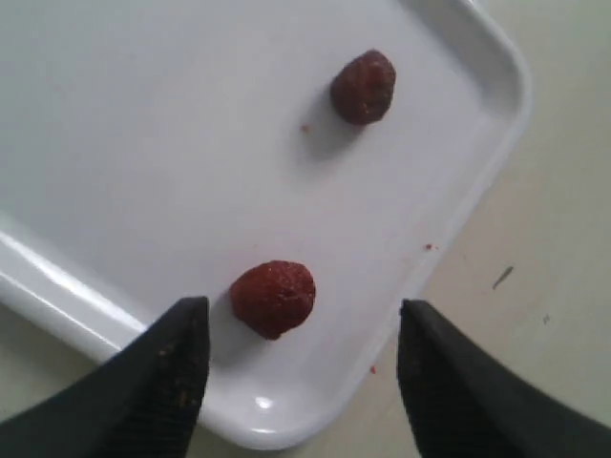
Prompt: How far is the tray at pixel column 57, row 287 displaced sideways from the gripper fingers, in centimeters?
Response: 7.9 cm left

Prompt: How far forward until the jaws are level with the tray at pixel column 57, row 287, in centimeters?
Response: 3.0 cm

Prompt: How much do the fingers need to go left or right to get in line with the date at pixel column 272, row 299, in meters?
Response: 0.012 m left

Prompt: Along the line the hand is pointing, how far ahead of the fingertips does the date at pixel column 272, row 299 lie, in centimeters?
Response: 3.2 cm

